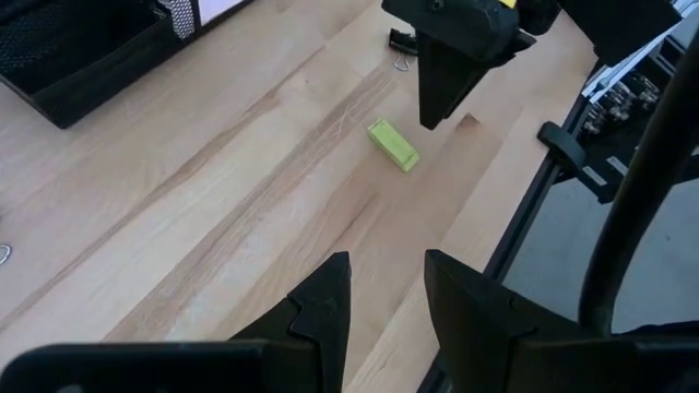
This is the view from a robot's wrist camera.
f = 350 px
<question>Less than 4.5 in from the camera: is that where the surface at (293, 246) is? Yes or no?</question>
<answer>no</answer>
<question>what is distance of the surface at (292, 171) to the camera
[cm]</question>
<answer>27 cm</answer>
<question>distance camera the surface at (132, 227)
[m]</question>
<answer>0.23 m</answer>
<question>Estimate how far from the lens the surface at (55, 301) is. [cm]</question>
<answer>21 cm</answer>
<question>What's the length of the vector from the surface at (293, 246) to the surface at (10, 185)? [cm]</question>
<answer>18 cm</answer>
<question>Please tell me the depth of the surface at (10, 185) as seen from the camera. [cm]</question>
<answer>22 cm</answer>
